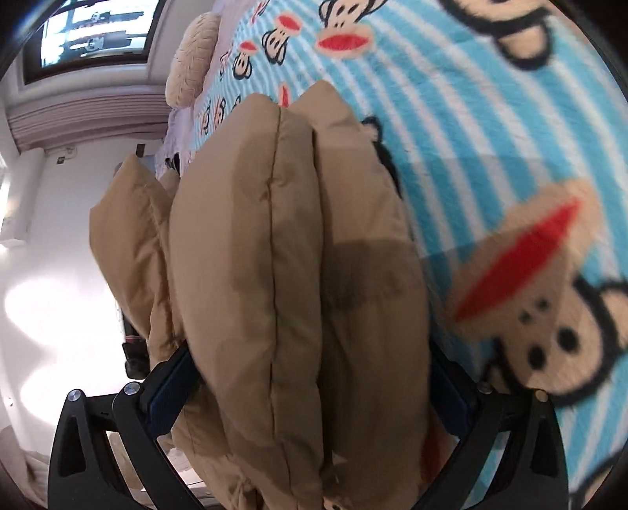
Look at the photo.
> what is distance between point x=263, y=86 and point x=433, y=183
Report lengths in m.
about 0.235 m
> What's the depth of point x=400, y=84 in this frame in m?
about 0.083 m
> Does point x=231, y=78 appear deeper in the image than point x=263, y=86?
yes
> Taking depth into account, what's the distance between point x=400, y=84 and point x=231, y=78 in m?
about 0.336 m
